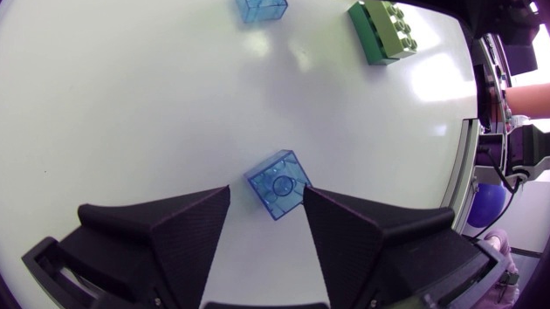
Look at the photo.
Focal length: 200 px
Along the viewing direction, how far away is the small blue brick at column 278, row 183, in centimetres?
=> Around 13.3 centimetres
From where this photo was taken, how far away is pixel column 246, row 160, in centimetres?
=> Around 13.1 centimetres
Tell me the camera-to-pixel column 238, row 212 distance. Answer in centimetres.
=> Around 13.2 centimetres
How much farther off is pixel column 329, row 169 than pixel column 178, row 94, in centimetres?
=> Around 3.5 centimetres
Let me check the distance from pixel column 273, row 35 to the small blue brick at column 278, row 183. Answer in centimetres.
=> Around 10.9 centimetres
